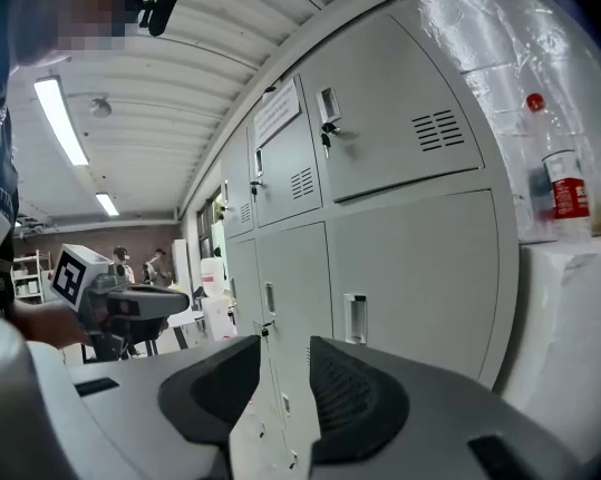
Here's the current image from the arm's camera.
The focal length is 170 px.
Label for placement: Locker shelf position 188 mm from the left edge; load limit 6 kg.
Determine the additional camera distance of the spot at (278, 245) over the spot at (300, 236). Answer in mm. A rough figure will do. Number only.
63
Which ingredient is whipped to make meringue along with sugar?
Egg whites
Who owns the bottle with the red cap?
I can't tell who owns the bottle from the photo.
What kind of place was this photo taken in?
It is an indoor workspace with a white ribbed ceiling and bright strip lights.
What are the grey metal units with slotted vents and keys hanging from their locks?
They are metal storage lockers.
Which is further into the scene, the spot at (235, 180) or the door handle at (356, 319)?
spot at (235, 180)
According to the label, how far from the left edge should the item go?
188 mm
